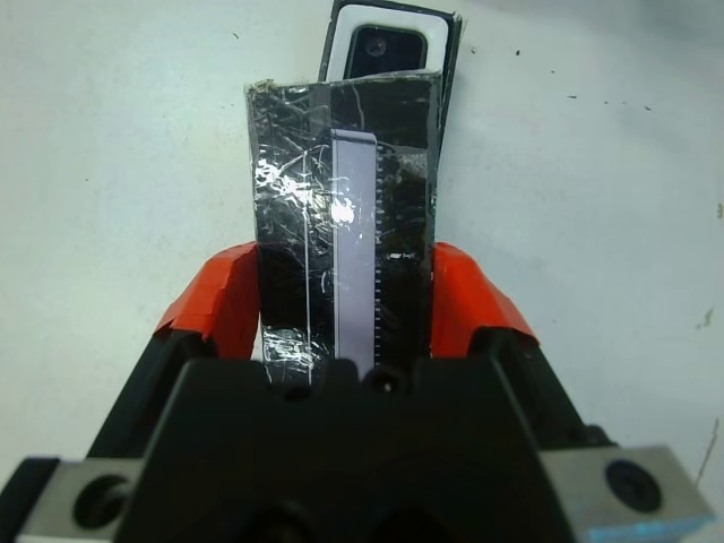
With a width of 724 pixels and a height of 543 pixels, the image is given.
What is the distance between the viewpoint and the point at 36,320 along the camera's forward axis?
0.517 feet

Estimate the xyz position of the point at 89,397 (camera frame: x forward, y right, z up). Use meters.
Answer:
(0.156, -0.116, -0.053)

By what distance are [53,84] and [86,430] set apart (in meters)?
0.167

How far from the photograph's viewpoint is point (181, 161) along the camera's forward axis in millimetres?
163

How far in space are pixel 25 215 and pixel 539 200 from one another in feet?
0.810

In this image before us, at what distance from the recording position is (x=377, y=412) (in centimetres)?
5.2

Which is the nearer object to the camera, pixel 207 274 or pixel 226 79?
pixel 207 274

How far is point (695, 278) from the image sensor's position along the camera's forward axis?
16.6 centimetres

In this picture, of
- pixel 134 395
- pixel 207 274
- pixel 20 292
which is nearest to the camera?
pixel 134 395

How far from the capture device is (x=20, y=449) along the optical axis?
155mm

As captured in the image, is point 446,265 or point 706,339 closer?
point 446,265

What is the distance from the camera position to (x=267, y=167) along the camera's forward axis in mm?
106

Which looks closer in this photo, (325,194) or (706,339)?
(325,194)

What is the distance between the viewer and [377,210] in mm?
104

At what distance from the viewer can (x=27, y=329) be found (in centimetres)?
15.7

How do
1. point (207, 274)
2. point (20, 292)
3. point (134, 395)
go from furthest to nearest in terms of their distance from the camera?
point (20, 292)
point (207, 274)
point (134, 395)

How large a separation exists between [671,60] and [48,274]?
13.09 inches

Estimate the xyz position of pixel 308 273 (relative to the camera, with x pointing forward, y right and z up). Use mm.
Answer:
(110, -11, 4)

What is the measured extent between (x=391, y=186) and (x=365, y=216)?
0.039 feet

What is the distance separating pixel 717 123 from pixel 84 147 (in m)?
0.322

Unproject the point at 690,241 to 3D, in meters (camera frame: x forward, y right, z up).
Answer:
(0.166, 0.175, 0.021)

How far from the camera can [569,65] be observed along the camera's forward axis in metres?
0.169

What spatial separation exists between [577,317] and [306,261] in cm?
13.9
